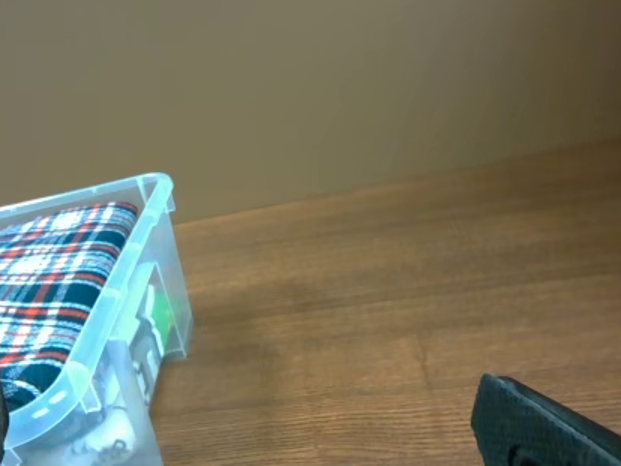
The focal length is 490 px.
In gripper-forward terms, how far away is the small label located at [156, 318] from the tips, in centimeters?
=> 21.1
Does the end effector have to travel left to line up with the small label located at [156, 318]? Return a boolean.
=> True
